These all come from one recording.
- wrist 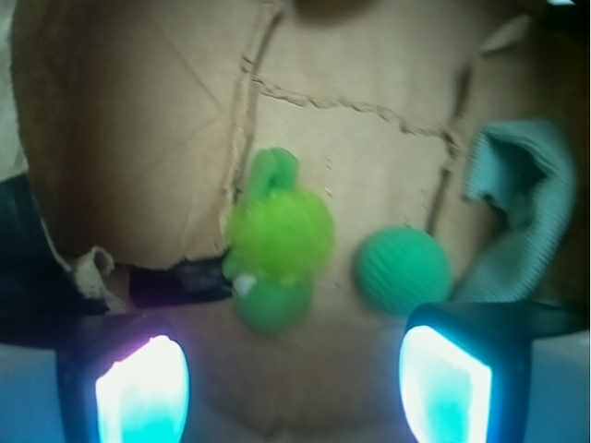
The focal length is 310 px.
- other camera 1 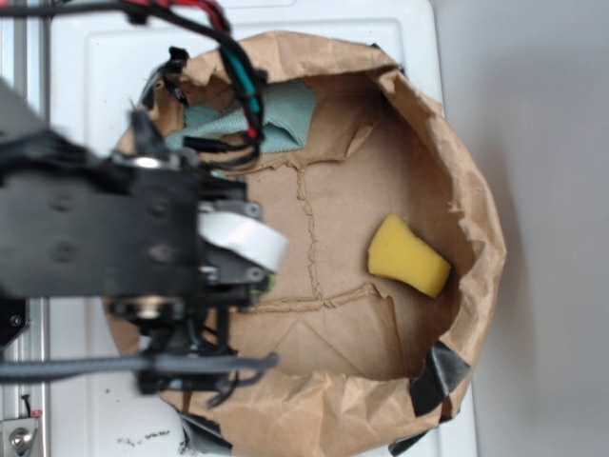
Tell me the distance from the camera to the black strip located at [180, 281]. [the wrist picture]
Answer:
0.141 m
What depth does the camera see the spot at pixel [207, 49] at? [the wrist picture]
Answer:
0.144 m
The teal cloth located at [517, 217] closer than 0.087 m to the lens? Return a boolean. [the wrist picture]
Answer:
False
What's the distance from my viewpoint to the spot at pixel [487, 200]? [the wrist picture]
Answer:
0.149 m
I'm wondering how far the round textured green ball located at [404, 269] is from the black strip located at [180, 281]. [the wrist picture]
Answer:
0.101 m
